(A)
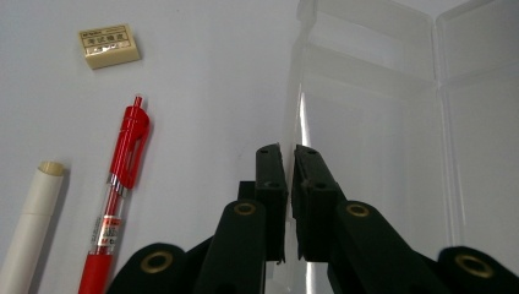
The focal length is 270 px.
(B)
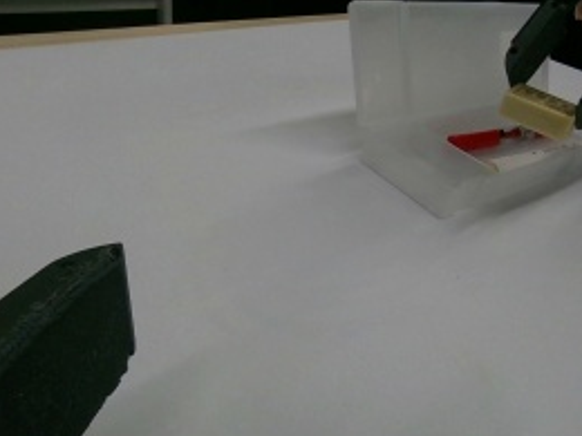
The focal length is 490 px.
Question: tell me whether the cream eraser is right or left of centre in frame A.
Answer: left

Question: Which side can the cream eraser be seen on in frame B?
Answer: right

